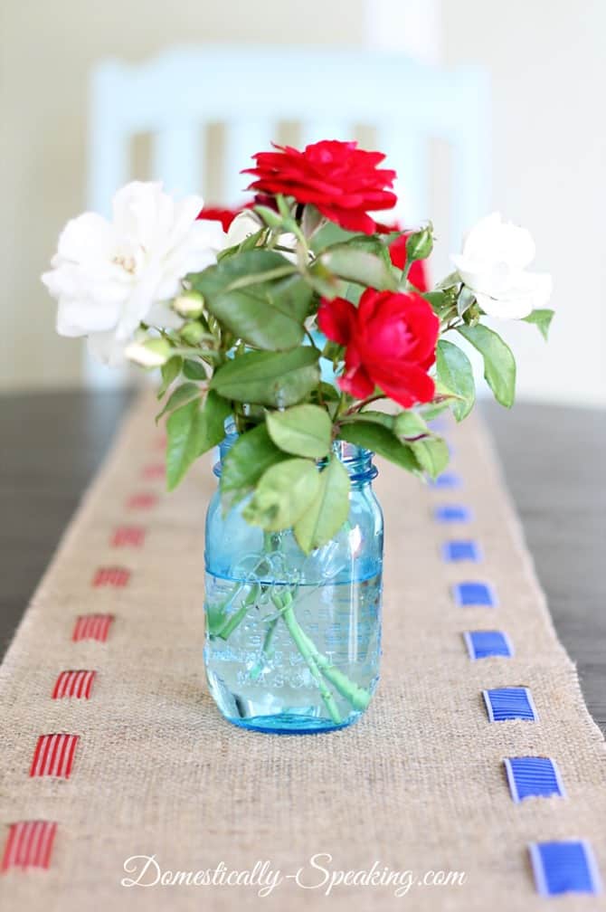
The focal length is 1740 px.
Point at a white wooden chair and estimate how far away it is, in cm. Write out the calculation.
Location: (289, 99)
Opposite edges: (90, 113), (487, 127)
Apparent size = √((487 - 90)² + (127 - 113)²) = 397 px
True size ≈ 41.9 cm
Distance from the camera = focal length × true size / apparent size = 1740 × 41.9 / 397 = 183.6 cm
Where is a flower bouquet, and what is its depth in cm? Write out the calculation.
Location: (293, 396)
Opposite edges: (288, 150), (307, 729)
Apparent size = √((307 - 288)² + (729 - 150)²) = 579 px
True size ≈ 25.2 cm
Distance from the camera = focal length × true size / apparent size = 1740 × 25.2 / 579 = 75.7 cm
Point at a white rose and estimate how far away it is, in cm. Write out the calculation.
Location: (127, 266)
Opposite edges: (58, 332), (199, 197)
Apparent size = √((199 - 58)² + (332 - 197)²) = 195 px
True size ≈ 8.3 cm
Distance from the camera = focal length × true size / apparent size = 1740 × 8.3 / 195 = 74.1 cm
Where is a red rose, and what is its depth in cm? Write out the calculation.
Location: (328, 180)
Opposite edges: (248, 168), (395, 198)
Apparent size = √((395 - 248)² + (198 - 168)²) = 150 px
True size ≈ 6.3 cm
Distance from the camera = focal length × true size / apparent size = 1740 × 6.3 / 150 = 73.1 cm
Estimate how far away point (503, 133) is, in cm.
220.5
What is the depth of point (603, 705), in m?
0.868
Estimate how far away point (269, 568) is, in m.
0.802
